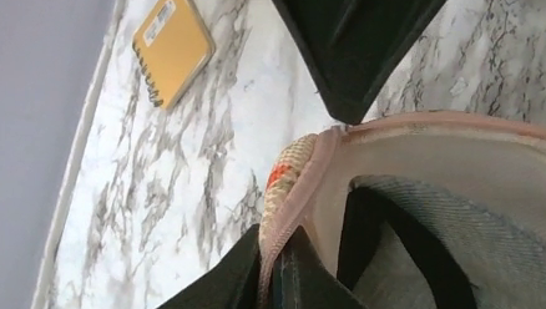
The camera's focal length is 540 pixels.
What's the depth of the spot at column 319, row 5 in this frame? (in metres) Leave out the unit.
0.179
Between the spot at column 86, row 69 and the spot at column 152, row 59, which is further from where the shot was taken?
spot at column 86, row 69
Is the spot at column 182, row 74 more than 0.2 meters from where the picture was taken?
Yes
Using depth, how far is the spot at column 135, row 172 from the spot at column 100, row 42? (in metres) Leave out the unit.
0.197
Which is farther out, the spot at column 135, row 172 or the spot at column 100, row 42?
spot at column 100, row 42
